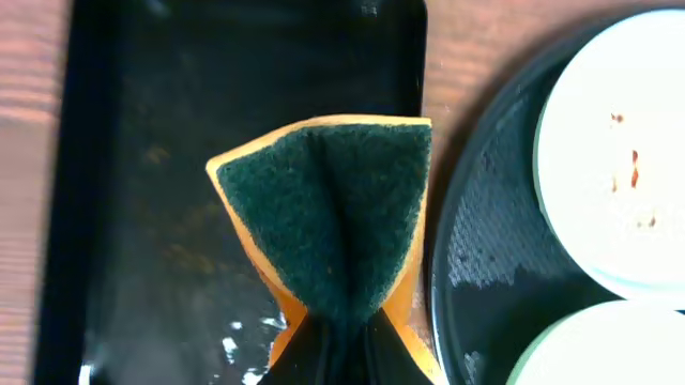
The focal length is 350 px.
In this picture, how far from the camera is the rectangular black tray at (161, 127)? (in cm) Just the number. 21.0
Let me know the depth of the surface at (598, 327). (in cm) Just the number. 21.8
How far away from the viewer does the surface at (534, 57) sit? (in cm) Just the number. 23.4
